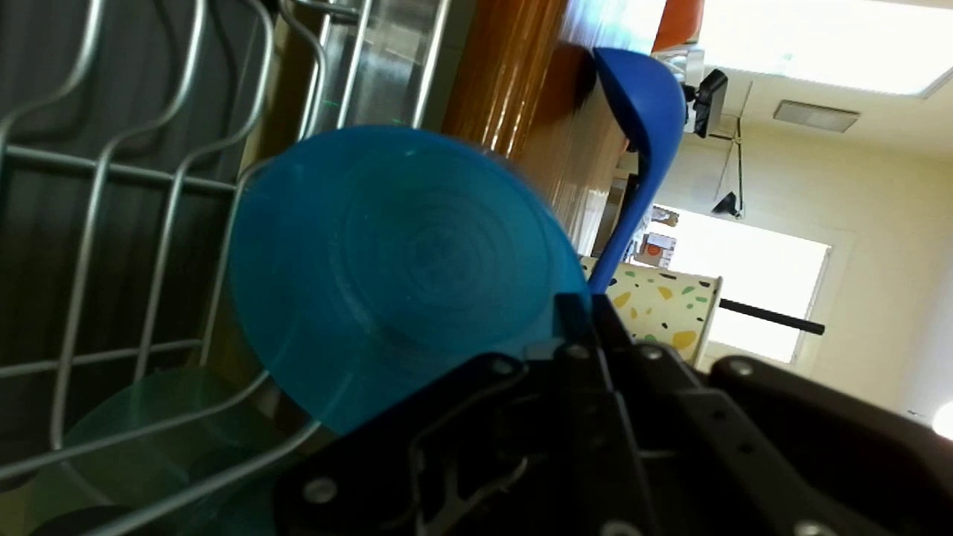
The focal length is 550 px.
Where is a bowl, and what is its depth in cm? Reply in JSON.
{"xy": [405, 246], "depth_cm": 19.9}
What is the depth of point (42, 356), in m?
0.196
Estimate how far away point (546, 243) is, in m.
0.179
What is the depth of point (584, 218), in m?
0.431
